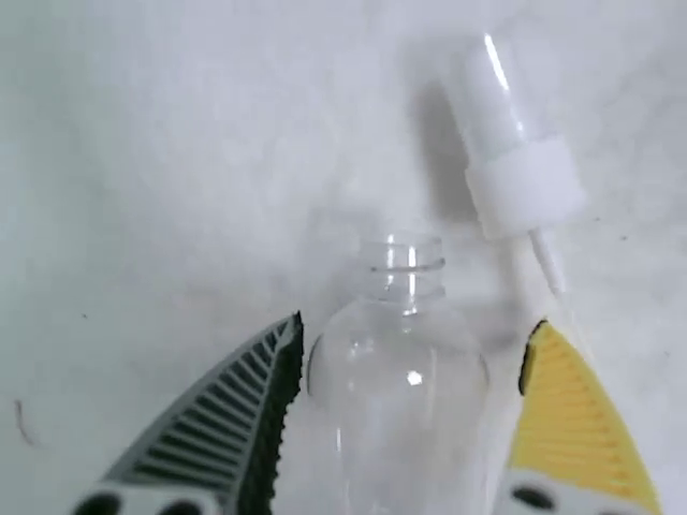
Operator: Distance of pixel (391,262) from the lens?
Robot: 5.1 inches or so.
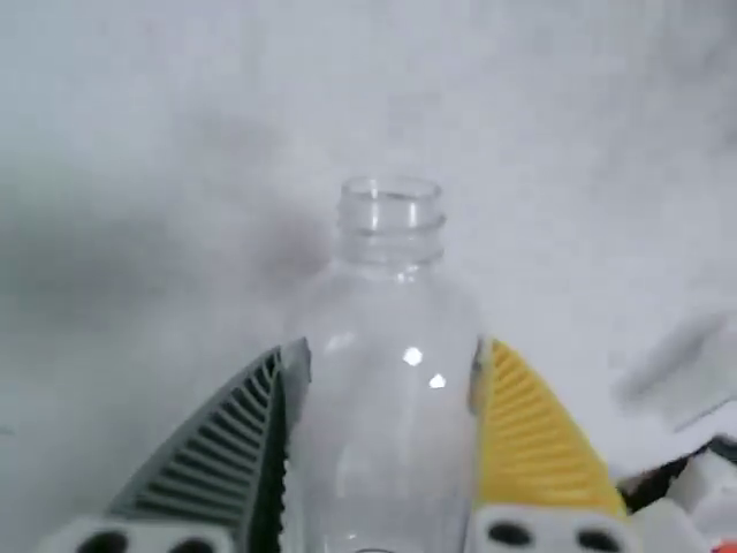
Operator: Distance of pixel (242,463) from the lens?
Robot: 3.5 inches or so.
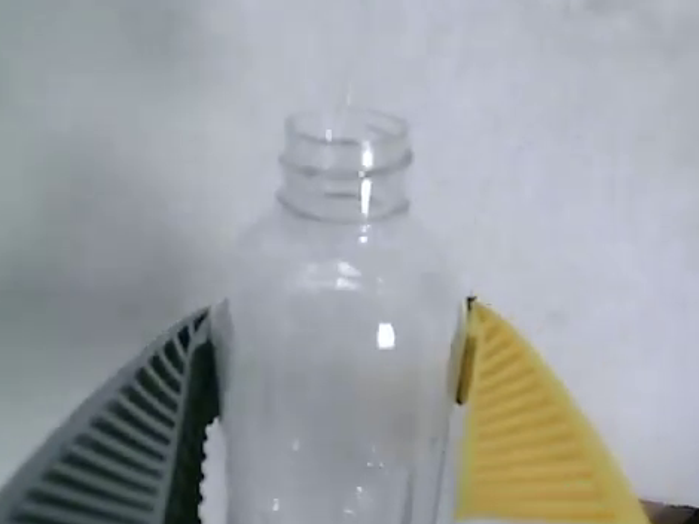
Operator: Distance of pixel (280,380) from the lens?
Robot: 5.3 inches or so.
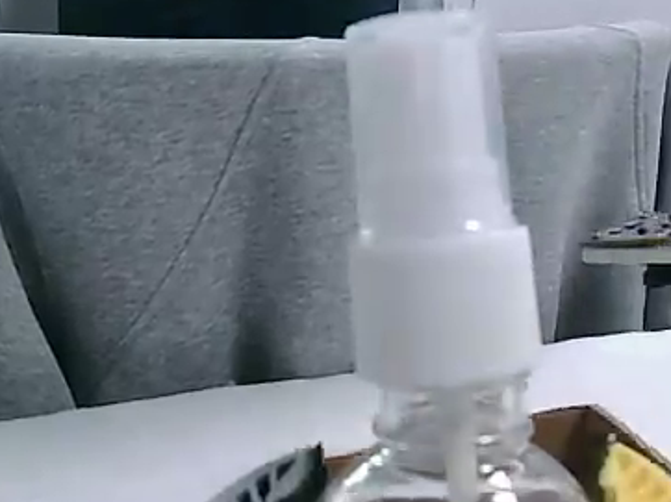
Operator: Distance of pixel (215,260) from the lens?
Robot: 18.5 inches or so.
